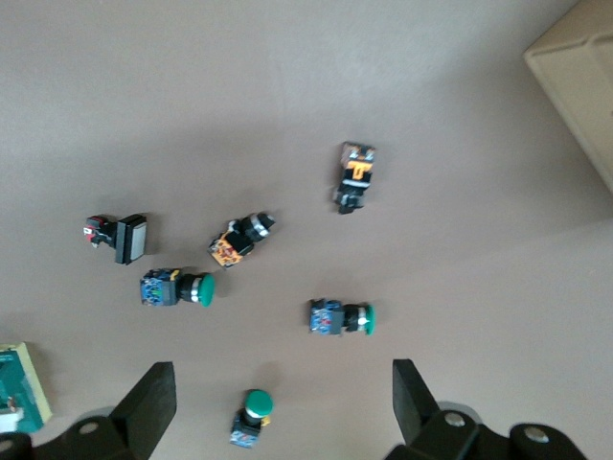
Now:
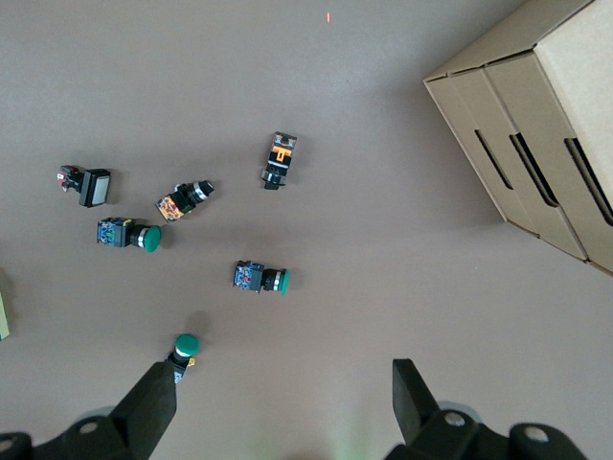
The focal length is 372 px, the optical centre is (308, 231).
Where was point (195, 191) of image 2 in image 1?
[254, 227]
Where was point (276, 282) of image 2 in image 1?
[360, 321]
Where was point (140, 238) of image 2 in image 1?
[193, 291]
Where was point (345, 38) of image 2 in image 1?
[423, 13]
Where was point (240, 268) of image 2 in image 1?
[317, 311]
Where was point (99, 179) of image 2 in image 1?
[135, 229]
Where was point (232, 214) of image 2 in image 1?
[298, 247]
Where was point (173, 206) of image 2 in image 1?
[230, 249]
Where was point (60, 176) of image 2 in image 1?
[88, 231]
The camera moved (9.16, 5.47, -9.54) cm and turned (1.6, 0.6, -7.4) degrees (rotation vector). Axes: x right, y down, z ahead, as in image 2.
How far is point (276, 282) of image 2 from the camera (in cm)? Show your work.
Same point in image 1: (360, 321)
Lens distortion: small
Without the rotation = (360, 321) rotated by (-1.6, -0.6, 7.4) degrees = (344, 338)
Disparity in x = 344 - 276 = 68 px
Pixels from centre = 344 - 308 = 36 px
Depth = (focal length * move right - pixels from centre * move ahead) / disparity = (372 * 9.16 - 36 * (-9.54)) / 68 = (3407.52 - (-343.44)) / 68 = 3750.96 / 68 = 55.2 cm
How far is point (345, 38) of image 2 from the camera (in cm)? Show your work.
Same point in image 1: (423, 13)
Lens distortion: small
Without the rotation = (423, 13) rotated by (-1.6, -0.6, 7.4) degrees = (443, 43)
Disparity in x = 443 - 345 = 98 px
Pixels from centre = 443 - 308 = 135 px
Depth = (focal length * move right - pixels from centre * move ahead) / disparity = (372 * 9.16 - 135 * (-9.54)) / 98 = (3407.52 - (-1287.9)) / 98 = 4695.42 / 98 = 47.9 cm
